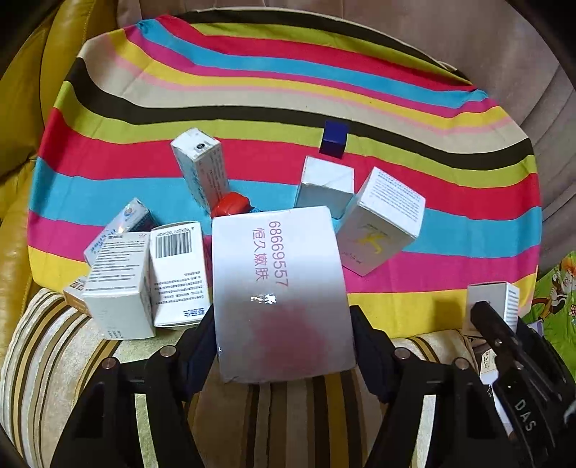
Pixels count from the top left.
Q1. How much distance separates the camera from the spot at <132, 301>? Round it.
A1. Roughly 4 in.

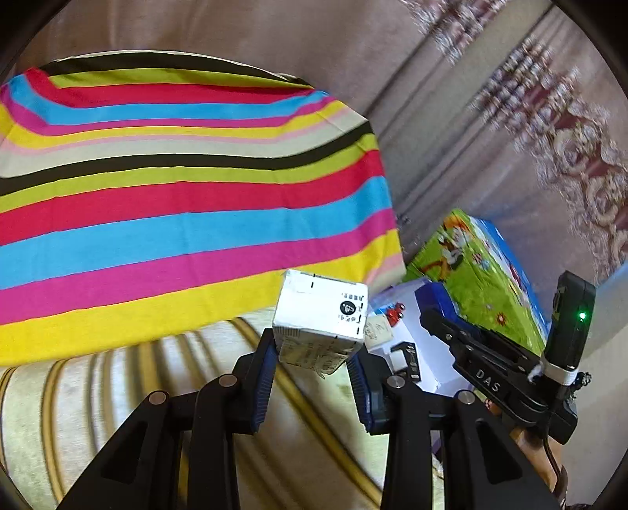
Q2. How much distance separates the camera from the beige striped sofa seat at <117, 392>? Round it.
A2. Roughly 4 in.

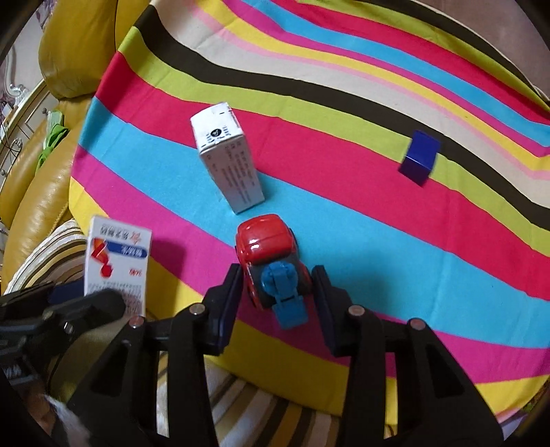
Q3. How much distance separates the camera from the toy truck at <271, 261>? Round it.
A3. Roughly 4 in.

